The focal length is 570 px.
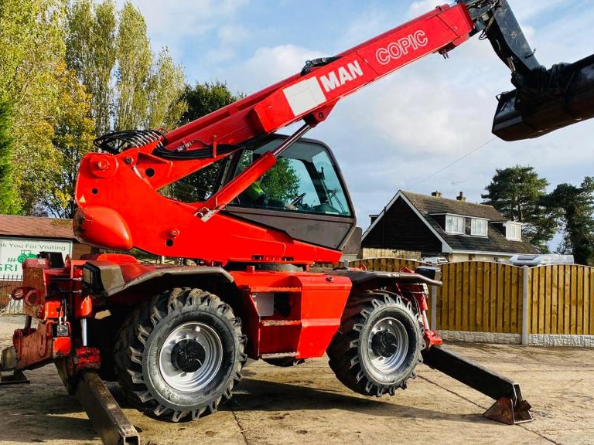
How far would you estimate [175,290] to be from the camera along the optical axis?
16.3 feet

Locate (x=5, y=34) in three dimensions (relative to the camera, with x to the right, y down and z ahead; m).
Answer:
(-11.88, -7.68, 23.73)

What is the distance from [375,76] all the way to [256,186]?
76.3 inches

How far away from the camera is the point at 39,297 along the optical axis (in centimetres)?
518

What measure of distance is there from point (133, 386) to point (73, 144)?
28.0m

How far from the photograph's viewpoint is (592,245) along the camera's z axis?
168ft

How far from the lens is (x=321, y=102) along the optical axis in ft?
20.4

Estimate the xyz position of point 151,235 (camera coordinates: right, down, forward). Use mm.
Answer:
(-1398, 124, 5509)

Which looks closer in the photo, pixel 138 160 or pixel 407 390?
pixel 138 160

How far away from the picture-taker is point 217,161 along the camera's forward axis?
6.19 m

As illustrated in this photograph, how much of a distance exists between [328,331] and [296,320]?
40 centimetres

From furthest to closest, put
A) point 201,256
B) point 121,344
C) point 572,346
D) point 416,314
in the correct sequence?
point 572,346 > point 416,314 > point 201,256 > point 121,344

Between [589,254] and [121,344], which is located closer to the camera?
[121,344]

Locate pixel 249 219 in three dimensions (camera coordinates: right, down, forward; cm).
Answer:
(-49, -3, 592)

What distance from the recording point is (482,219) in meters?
43.0

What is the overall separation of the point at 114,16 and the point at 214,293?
31145 millimetres

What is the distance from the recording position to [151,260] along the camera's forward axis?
7.37 meters

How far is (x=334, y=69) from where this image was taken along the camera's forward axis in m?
6.35

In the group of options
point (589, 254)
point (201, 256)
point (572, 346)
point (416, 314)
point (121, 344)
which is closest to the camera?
point (121, 344)

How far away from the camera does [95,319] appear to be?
5788 mm

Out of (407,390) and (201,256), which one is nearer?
(201,256)

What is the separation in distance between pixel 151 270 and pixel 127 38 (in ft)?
101

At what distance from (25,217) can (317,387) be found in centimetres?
1779
